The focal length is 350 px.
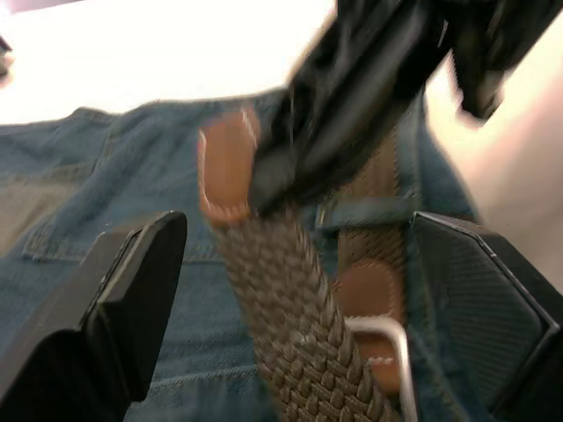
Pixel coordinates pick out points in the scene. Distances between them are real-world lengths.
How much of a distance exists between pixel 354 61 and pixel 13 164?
0.367 meters

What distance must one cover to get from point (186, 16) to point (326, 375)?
1.538 feet

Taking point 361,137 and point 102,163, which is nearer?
point 361,137

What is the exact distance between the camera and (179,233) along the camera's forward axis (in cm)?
9.4

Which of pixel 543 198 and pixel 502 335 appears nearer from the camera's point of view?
pixel 502 335

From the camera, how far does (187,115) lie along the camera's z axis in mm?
289

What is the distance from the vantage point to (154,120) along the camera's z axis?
0.305 metres

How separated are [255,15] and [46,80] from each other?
0.282m

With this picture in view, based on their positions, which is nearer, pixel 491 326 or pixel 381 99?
pixel 491 326

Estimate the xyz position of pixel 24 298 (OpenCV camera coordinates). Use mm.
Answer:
(-164, 58, 221)

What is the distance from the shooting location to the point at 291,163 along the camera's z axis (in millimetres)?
110

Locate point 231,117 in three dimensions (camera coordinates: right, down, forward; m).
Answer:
(-0.021, -0.039, 0.147)

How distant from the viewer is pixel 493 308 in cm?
6.8

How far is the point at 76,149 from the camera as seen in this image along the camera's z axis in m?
0.322

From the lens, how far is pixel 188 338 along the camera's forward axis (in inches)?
7.10

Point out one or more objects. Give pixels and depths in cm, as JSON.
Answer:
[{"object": "braid", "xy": [291, 325], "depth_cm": 11.3}]

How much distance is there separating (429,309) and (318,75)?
0.109 metres

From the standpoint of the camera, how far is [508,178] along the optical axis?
19.5cm
